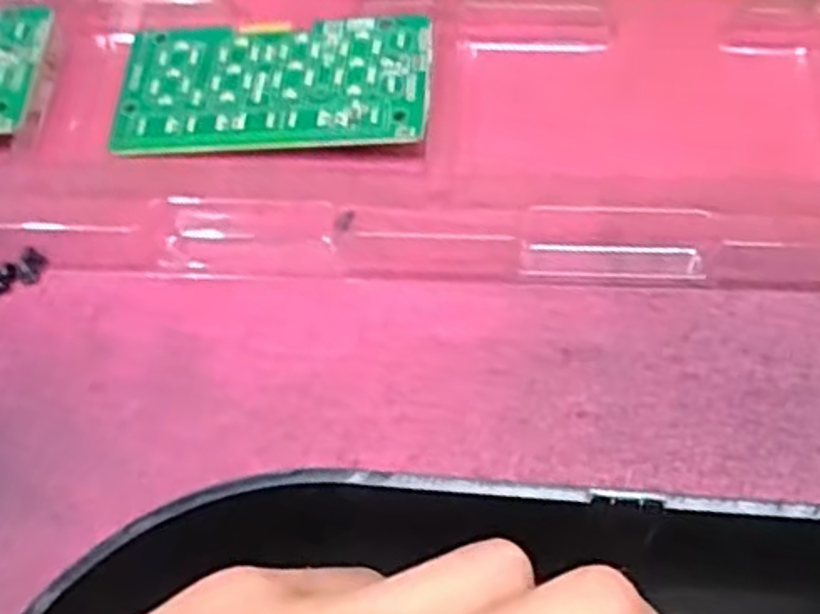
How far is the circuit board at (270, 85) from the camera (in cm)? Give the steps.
Edges: (118, 94), (430, 79)
Real size ≈ 9.4 cm
Size in pixels = √((430 − 118)² + (94 − 79)²) = 312 px
Focal length ≈ 980 px
Depth = focal length × real size ÷ size in pixels = 980 × 9.4 ÷ 312 = 29.5 cm
